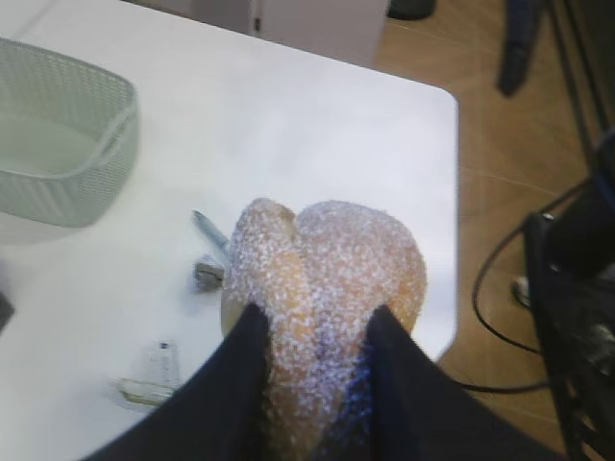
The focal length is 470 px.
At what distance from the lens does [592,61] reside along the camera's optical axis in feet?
7.525

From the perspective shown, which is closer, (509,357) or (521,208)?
(509,357)

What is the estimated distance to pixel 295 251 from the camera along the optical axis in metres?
0.116

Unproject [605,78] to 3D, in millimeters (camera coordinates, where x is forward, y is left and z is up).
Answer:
(2191, -1368, 629)

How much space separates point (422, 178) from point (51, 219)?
1.362ft

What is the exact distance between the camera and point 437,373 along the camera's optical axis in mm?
86

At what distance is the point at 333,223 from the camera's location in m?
0.125

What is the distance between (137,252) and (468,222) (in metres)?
1.312

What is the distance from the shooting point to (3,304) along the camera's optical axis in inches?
15.70

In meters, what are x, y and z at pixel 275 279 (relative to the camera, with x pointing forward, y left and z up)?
(0.109, 0.008, -0.015)

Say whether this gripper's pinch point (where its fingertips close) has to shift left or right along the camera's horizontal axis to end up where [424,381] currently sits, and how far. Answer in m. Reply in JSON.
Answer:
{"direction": "right", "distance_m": 0.018}

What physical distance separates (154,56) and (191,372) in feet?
1.452

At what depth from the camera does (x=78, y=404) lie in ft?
1.247

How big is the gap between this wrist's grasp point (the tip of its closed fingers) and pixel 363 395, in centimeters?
2.4

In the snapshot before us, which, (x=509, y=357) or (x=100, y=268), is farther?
(x=509, y=357)

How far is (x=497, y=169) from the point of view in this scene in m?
1.758

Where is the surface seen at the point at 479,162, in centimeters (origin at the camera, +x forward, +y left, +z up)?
(176.4, -63.8, 19.4)

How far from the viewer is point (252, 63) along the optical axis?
676mm

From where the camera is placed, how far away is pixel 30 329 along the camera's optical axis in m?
0.410

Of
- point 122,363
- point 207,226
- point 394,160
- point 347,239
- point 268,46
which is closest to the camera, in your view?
point 347,239

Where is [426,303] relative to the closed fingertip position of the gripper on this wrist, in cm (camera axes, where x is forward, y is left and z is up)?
(36.4, -11.8, -5.8)

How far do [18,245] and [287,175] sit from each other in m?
0.284

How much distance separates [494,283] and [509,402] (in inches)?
14.15

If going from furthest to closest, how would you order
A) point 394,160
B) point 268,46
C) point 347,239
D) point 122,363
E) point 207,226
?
point 268,46, point 394,160, point 207,226, point 122,363, point 347,239

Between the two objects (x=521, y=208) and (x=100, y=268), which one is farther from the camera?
(x=521, y=208)

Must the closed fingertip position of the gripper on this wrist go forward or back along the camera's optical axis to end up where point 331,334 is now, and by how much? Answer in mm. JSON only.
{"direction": "back", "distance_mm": 20}

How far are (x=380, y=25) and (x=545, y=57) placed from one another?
1101 millimetres
